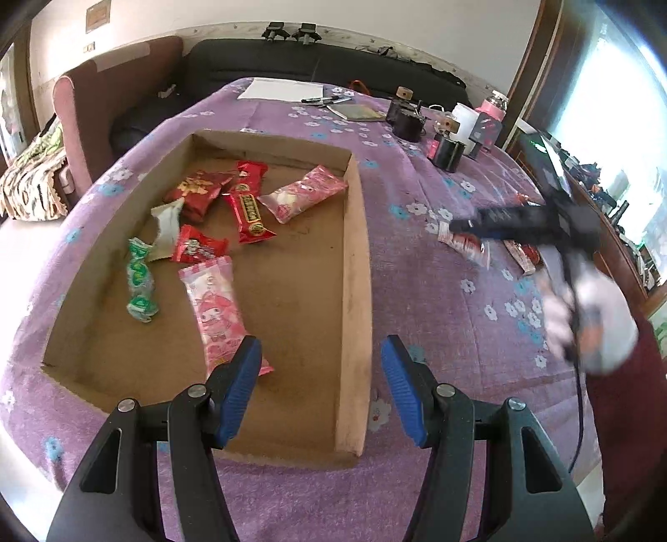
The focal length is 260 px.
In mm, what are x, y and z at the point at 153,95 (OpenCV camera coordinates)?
(-970, -1030, 970)

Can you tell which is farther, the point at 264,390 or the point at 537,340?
the point at 537,340

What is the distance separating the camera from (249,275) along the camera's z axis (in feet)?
0.625

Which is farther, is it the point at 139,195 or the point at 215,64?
the point at 215,64

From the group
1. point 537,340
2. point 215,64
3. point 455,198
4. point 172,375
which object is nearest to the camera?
point 172,375

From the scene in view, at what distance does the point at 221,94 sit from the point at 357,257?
0.522 meters

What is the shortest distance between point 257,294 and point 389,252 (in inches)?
5.15

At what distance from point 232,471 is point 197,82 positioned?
1720 mm

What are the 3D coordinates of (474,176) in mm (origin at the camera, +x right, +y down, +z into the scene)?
(286, -182, 396)

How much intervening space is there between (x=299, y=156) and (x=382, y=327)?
0.211m

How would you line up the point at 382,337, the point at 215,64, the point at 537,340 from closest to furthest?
1. the point at 382,337
2. the point at 537,340
3. the point at 215,64

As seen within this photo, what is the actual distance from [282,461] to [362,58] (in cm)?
166.1

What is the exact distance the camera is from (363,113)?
469 mm

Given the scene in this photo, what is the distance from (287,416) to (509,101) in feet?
6.379

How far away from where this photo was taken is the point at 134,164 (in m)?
0.245

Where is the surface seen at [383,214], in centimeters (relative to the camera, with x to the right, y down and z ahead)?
(6.8, -6.6, 27.2)

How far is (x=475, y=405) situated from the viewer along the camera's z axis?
65 mm

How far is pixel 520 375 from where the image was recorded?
0.591 ft

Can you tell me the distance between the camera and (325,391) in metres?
0.153

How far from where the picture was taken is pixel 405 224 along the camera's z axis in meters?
0.270

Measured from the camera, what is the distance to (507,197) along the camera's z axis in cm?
38.9

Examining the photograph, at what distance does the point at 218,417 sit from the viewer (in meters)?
0.068

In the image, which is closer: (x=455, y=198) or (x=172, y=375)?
(x=172, y=375)
